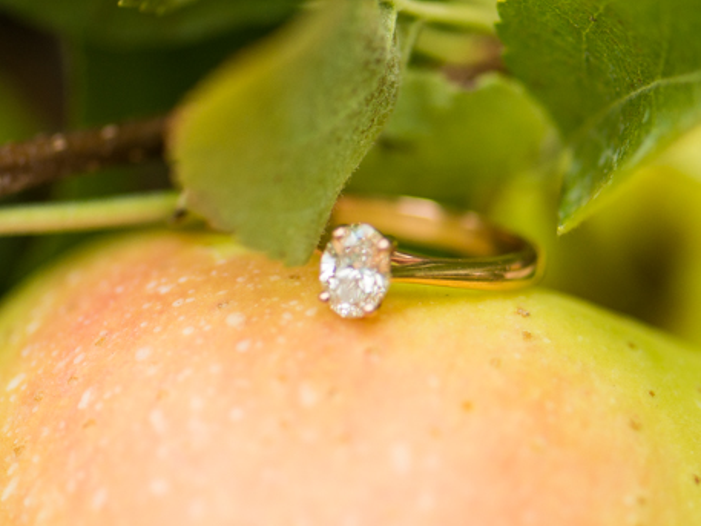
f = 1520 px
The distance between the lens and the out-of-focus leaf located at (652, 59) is twelve centimetres.
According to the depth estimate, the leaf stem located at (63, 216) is twelve centimetres from the camera.
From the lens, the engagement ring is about eleven centimetres away.
